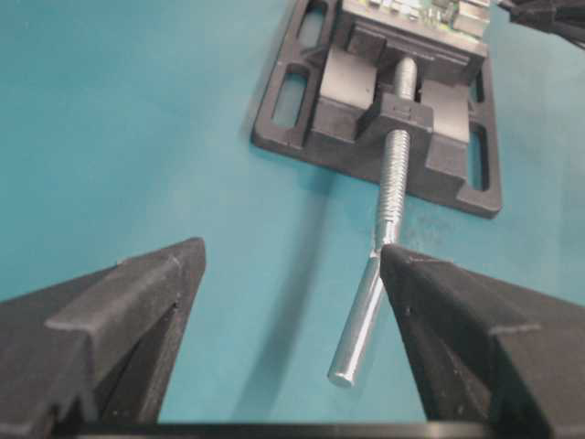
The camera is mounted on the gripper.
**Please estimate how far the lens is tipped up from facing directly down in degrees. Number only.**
41

